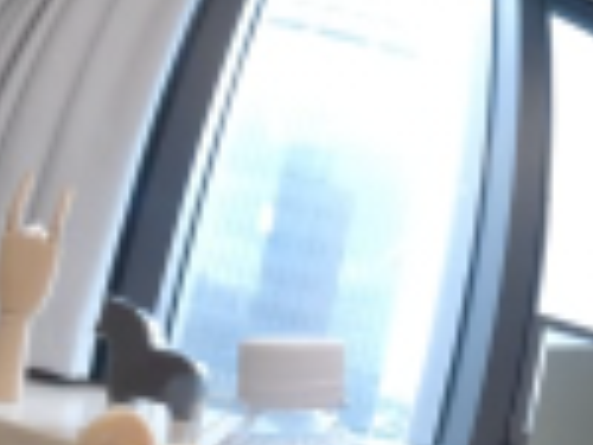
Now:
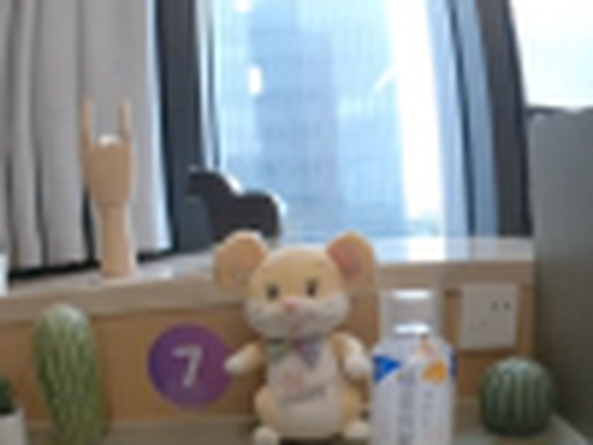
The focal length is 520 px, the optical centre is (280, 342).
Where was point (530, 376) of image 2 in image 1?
out of view
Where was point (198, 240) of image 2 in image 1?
[127, 375]
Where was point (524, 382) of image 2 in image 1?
out of view
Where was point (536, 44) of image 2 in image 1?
[563, 248]
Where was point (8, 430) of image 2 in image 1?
out of view
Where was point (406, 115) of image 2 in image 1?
[400, 298]
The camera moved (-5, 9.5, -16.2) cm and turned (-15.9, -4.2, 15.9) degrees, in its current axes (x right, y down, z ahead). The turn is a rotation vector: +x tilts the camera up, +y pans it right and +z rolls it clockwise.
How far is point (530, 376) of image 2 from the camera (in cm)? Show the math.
Same point in image 1: out of view, so can't triangulate
Estimated depth ≈ 58.8 cm
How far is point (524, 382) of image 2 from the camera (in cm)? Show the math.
Same point in image 1: out of view, so can't triangulate
Estimated depth ≈ 58.7 cm
